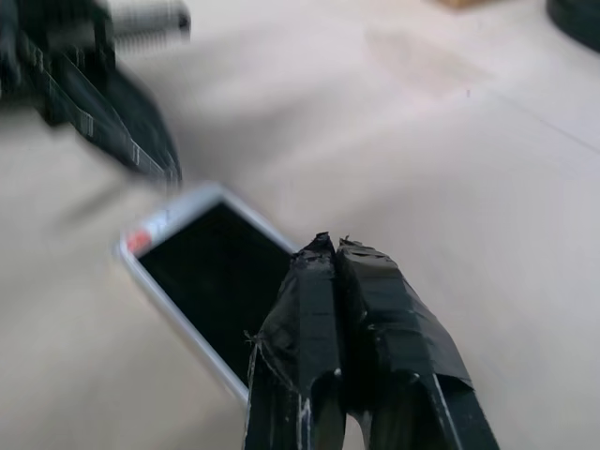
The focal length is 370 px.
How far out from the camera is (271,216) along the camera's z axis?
0.18m

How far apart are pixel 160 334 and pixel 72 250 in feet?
0.21

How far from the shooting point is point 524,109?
227 mm

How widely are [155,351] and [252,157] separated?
11.2 cm

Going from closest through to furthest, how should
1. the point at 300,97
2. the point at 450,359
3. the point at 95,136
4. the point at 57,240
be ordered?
1. the point at 450,359
2. the point at 95,136
3. the point at 57,240
4. the point at 300,97

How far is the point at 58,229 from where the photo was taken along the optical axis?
7.05 inches

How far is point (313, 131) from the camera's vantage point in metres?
0.22

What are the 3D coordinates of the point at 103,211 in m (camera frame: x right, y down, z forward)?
(-0.096, -0.007, 0.184)

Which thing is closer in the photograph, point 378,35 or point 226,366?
point 226,366

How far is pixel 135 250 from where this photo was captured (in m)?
0.17

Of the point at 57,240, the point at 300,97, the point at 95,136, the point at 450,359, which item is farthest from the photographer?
the point at 300,97

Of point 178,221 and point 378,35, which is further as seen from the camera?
point 378,35

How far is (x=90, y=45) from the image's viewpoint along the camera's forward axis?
0.14 meters

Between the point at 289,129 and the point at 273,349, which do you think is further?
the point at 289,129

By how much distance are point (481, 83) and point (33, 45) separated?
25.0 cm

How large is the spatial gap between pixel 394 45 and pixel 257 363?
288mm

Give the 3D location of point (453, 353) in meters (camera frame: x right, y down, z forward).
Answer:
(0.026, 0.022, 0.061)

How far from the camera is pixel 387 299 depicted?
66 millimetres

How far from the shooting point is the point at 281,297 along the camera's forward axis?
7.3 cm

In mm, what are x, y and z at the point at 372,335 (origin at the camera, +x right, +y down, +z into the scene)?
(13, 18, 60)

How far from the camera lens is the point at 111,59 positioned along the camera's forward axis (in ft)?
0.49

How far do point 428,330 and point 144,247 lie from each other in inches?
5.53

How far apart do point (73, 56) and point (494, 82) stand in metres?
0.25
